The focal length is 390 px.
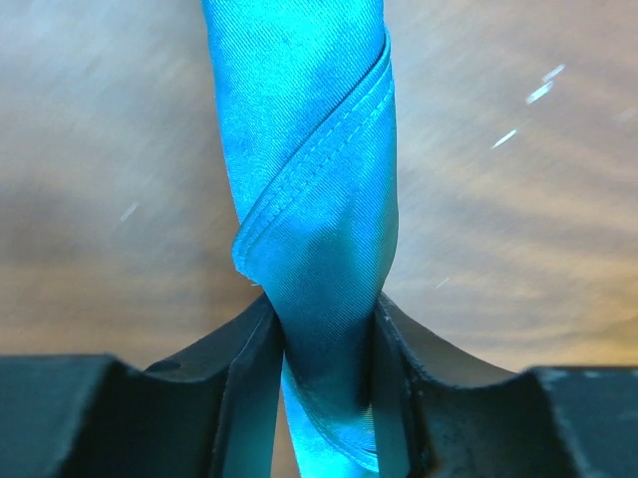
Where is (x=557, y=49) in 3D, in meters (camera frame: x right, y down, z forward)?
(0.079, -0.068, 0.133)

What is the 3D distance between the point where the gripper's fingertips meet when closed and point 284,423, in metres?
0.072

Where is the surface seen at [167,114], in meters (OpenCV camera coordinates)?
(-0.050, -0.041, 0.122)

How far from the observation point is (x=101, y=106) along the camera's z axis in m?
0.118

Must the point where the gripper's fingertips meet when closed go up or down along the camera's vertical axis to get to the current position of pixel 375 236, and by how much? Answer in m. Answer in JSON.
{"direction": "up", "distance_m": 0.020}

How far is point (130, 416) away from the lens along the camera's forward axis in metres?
0.041

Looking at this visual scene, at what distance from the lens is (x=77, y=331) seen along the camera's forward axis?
0.474 ft

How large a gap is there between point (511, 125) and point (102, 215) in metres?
0.147

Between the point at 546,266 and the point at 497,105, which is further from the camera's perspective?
the point at 546,266

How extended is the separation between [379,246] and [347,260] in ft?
0.037

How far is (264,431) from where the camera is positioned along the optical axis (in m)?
0.101

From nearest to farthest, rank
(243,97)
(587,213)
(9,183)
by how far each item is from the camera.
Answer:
(243,97)
(9,183)
(587,213)

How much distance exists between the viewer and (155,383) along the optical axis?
0.041 m

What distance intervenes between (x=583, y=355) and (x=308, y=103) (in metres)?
0.187

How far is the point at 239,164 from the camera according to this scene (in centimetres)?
10.8

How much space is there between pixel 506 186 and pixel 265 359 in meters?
0.112

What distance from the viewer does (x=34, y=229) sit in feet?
0.420

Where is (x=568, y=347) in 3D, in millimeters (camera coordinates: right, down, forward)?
(118, 50, 190)

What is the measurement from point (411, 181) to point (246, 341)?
0.280ft

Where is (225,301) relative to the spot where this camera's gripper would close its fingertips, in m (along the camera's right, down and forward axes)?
(-0.037, 0.004, 0.000)

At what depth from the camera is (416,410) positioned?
0.064 metres

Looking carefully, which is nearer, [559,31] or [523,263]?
[559,31]

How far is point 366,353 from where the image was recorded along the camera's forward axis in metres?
0.126

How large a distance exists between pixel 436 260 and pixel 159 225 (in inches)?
4.15

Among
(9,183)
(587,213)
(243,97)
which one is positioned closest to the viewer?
(243,97)

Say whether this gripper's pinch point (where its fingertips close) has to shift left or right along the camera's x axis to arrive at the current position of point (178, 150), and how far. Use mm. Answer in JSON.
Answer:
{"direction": "left", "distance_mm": 46}

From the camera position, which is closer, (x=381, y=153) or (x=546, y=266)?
(x=381, y=153)
